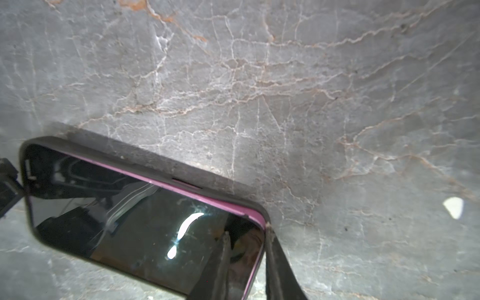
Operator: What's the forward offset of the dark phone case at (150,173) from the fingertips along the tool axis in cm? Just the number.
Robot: 2.1
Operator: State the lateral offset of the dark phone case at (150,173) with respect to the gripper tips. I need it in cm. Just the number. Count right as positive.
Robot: -5.5
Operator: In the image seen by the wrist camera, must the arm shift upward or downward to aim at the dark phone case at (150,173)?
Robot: up
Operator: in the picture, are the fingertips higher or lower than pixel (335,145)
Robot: lower
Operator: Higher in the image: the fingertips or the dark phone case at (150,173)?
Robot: the dark phone case at (150,173)
